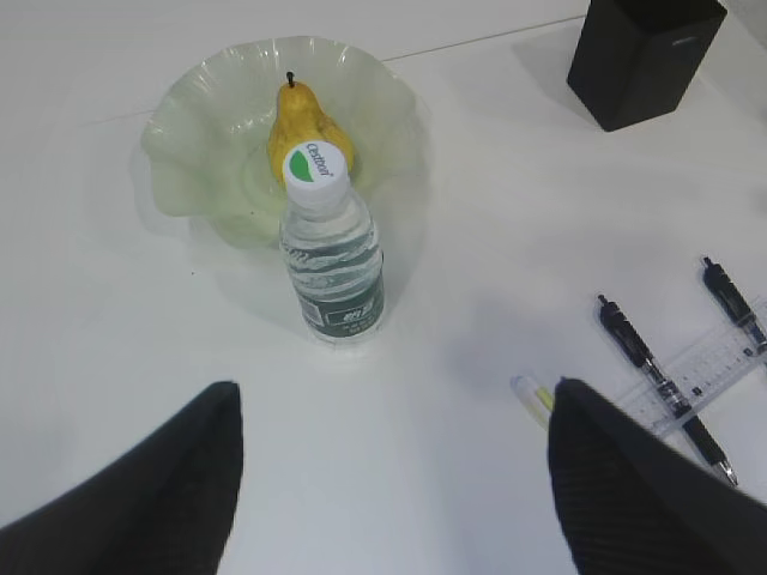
fingertip move to the pear	left 7 cm / up 2 cm / forward 35 cm
gripper tip distance to the bottle	20 cm
TCP approach offset of the ruler	26 cm
